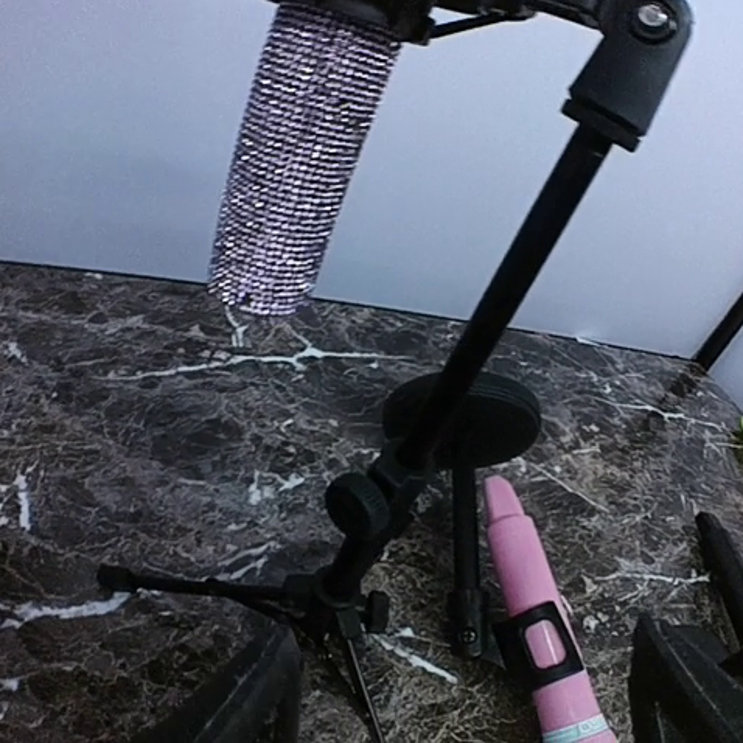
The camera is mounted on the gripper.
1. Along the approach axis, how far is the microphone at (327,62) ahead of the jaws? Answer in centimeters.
7.8
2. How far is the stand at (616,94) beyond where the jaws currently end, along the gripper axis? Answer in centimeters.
5.5
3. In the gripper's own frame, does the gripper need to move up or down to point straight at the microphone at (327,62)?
up
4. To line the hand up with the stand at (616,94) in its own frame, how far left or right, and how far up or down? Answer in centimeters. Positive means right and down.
+3.2, -10.1
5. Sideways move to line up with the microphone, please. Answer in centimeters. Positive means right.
-3.5
